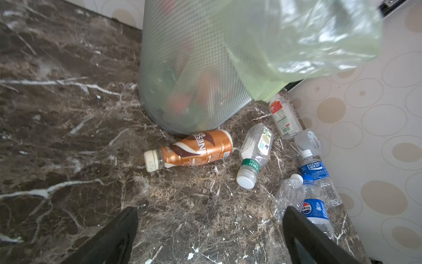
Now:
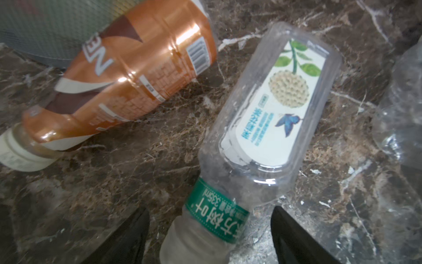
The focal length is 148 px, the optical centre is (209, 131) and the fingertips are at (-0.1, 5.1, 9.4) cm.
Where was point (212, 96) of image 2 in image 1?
[218, 167]
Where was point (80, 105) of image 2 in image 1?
[187, 156]
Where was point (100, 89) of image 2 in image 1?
[197, 154]
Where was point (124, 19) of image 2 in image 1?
[209, 135]
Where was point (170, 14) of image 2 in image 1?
[223, 140]
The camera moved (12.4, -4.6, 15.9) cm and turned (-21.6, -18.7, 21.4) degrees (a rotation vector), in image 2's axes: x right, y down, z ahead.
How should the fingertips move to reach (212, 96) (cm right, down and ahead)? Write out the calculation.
Same point in image 1: (218, 167)
Lens distortion: small
Corrected for the turn = (218, 167) rotated by (21.6, 18.7, -21.4) degrees = (271, 96)
Disparity in x = 271 - 212 = 59 px
Pixels from centre = 271 - 209 = 62 px
Depth = (focal length * move right - pixels from centre * move ahead) / disparity = (148 * 12.4 - 62 * 15.9) / 59 = (1835.2 - 985.8) / 59 = 849.4 / 59 = 14.4 cm
Right of the camera = (x - centre x) * depth / focal length = (212 - 209) * 14.4 / 148 = 0.3 cm
Down from the camera = (y - centre y) * depth / focal length = (96 - 131) * 14.4 / 148 = -3.4 cm
From the fingertips = (right, down, depth) - fingertips = (0.3, -3.4, 14.4) - (-0.1, 5.1, 9.4) = (0.4, -8.5, 5.0) cm
Is that point where the fingertips would close? no
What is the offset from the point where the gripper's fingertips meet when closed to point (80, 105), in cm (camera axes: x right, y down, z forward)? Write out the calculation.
Same point in image 1: (187, 156)
Lens distortion: small
Corrected for the turn = (187, 156) rotated by (21.6, 18.7, -21.4) degrees = (235, 97)
Disparity in x = 235 - 80 = 155 px
Pixels from centre = 235 - 209 = 26 px
Depth = (focal length * move right - pixels from centre * move ahead) / disparity = (148 * 12.4 - 26 * 15.9) / 155 = (1835.2 - 413.4) / 155 = 1421.8 / 155 = 9.2 cm
Right of the camera = (x - centre x) * depth / focal length = (80 - 209) * 9.2 / 148 = -8.0 cm
Down from the camera = (y - centre y) * depth / focal length = (105 - 131) * 9.2 / 148 = -1.6 cm
From the fingertips = (right, down, depth) - fingertips = (-8.0, -1.6, 9.2) - (-0.1, 5.1, 9.4) = (-7.9, -6.7, -0.2) cm
Is that point where the fingertips would close? no
